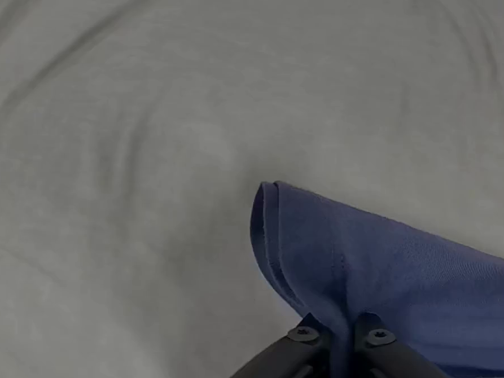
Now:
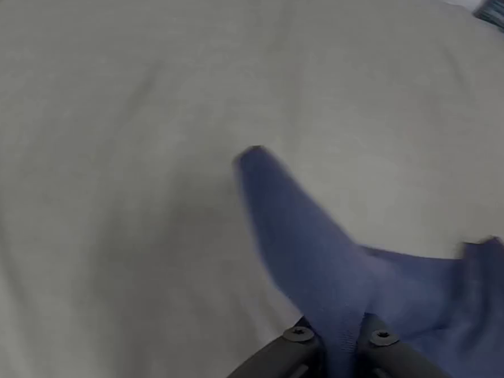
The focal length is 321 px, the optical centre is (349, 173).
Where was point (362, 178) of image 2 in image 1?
out of view
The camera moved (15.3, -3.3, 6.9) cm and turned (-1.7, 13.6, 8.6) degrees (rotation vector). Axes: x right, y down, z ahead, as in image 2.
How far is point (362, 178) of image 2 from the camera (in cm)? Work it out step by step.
Same point in image 1: out of view, so can't triangulate
Depth by eye ≈ 32.8 cm
